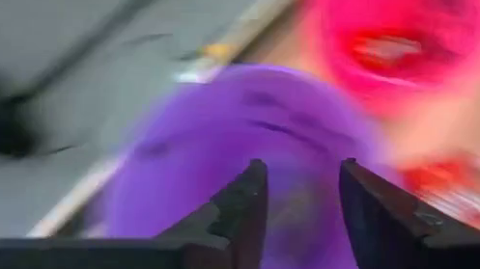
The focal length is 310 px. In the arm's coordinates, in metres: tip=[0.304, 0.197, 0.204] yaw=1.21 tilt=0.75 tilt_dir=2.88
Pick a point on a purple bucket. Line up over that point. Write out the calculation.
Purple bucket: pixel (245, 146)
Spot straight below the gripper: (307, 220)
Offset right in the image ~ -0.056 m
Offset up in the image ~ 0.066 m
Image right, in the arm's axes = (cos(yaw), sin(yaw)) = (cos(1.21), sin(1.21)) = (0.353, 0.936)
Image up, in the arm's axes = (-sin(yaw), cos(yaw)) = (-0.936, 0.353)
Move = offset right * image right + offset up * image up = -0.056 * (0.353, 0.936) + 0.066 * (-0.936, 0.353) = (-0.082, -0.029) m
Goal = tip + move = (0.304, 0.197) + (-0.082, -0.029) = (0.222, 0.168) m
Length of the move = sqrt((-0.082)**2 + (-0.029)**2) = 0.087 m
Lined up before the move (within 0.02 m)? 0.087 >= 0.02, so no
